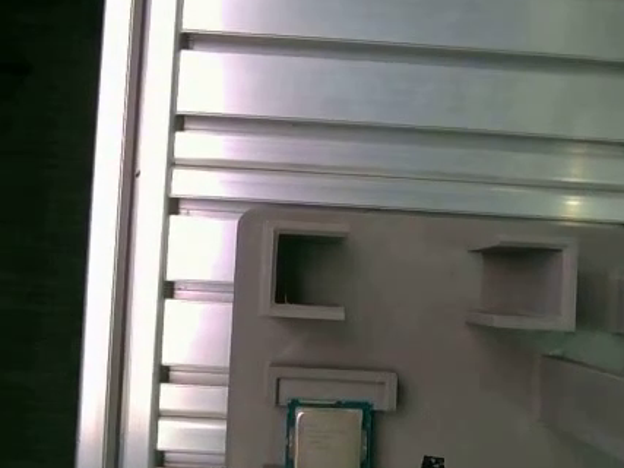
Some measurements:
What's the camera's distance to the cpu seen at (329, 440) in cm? I'd say 25 centimetres.
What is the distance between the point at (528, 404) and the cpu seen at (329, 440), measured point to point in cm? Close to 10 centimetres.
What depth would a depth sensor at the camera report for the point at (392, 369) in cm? Close to 27 centimetres.
